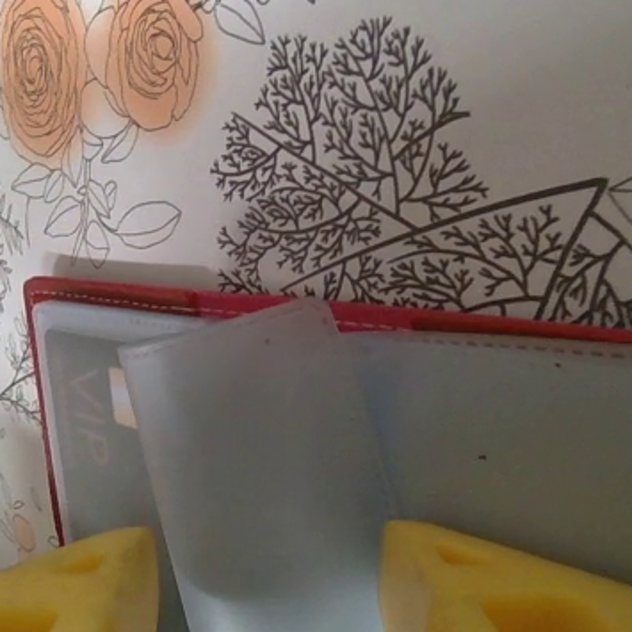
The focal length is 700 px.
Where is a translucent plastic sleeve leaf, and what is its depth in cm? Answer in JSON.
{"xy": [259, 451], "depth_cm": 9.6}
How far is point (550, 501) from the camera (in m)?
0.079
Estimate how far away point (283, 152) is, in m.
0.104
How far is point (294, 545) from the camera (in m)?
0.097
